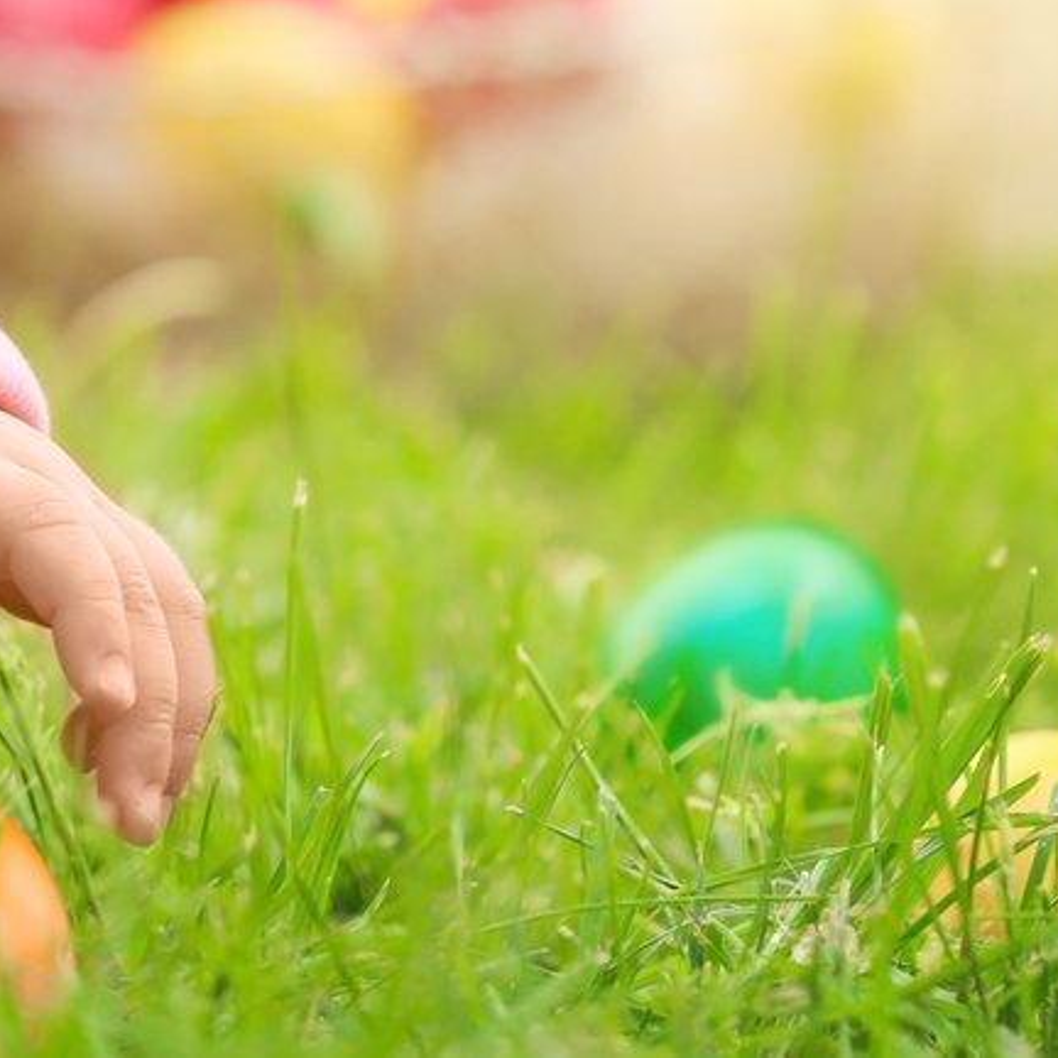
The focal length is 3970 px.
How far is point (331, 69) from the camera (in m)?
0.88
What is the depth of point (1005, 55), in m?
0.94
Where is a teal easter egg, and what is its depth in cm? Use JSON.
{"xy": [755, 625], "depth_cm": 65.7}
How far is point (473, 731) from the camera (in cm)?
62.6
